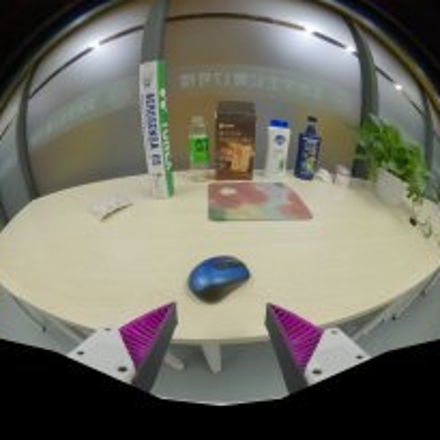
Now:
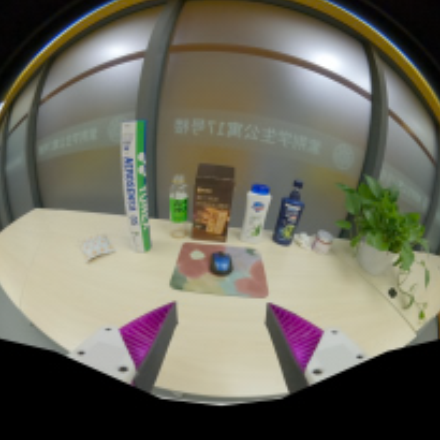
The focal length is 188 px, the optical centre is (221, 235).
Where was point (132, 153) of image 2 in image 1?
[153, 89]
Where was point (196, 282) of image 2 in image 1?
[237, 212]
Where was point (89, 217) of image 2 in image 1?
[94, 186]
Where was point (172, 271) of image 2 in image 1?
[207, 206]
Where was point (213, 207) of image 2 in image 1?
[237, 142]
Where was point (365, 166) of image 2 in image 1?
[364, 110]
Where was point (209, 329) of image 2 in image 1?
[269, 252]
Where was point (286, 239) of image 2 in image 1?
[309, 173]
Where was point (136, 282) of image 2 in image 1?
[167, 223]
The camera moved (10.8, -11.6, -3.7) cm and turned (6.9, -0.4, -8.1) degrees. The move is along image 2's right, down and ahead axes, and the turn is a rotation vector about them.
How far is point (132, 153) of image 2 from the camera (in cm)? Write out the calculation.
Same point in image 1: (153, 89)
Lens distortion: too large to triangulate
Depth ≈ 38.3 cm
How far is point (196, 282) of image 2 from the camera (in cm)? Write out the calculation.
Same point in image 1: (237, 212)
Lens distortion: small
With the camera's turn undone = (237, 212) rotated by (-6.9, 0.4, 8.1) degrees = (240, 237)
Disparity in y = 237 - 282 = -45 px
Pixels from centre = 237 - 235 = 2 px
Depth = (focal length * move down - pixels from centre * move ahead) / disparity = (188 * (-11.6) - 2 * (-3.7)) / (-45) = (-2180.8 - (-7.4)) / (-45) = -2173.4 / (-45) = 48.3 cm
